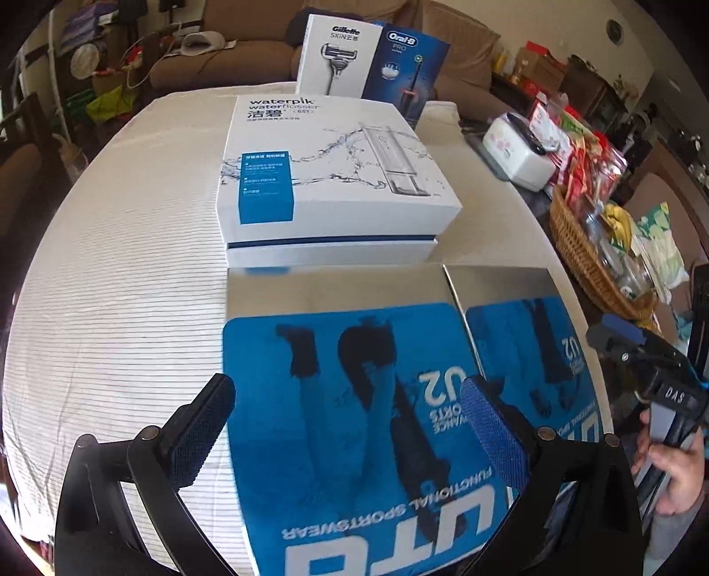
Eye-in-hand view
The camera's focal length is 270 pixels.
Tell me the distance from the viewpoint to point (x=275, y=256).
8.6 inches

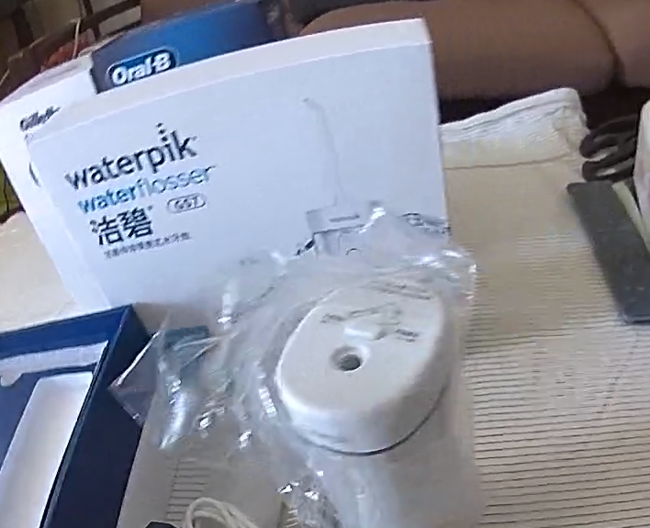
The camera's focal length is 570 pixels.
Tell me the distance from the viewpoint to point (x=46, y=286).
22.1 inches

